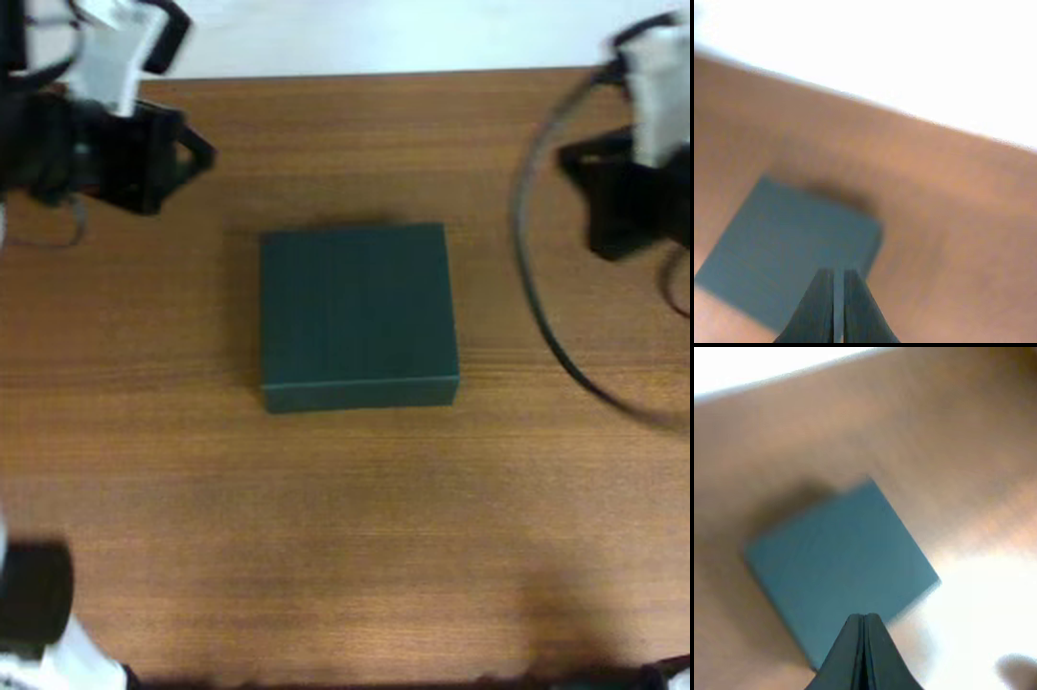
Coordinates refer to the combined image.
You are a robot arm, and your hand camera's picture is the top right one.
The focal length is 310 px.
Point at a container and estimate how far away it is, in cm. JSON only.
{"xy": [786, 256], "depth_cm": 42.1}
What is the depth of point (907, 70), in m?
0.537
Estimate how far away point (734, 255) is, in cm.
43.3
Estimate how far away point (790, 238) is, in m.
0.434
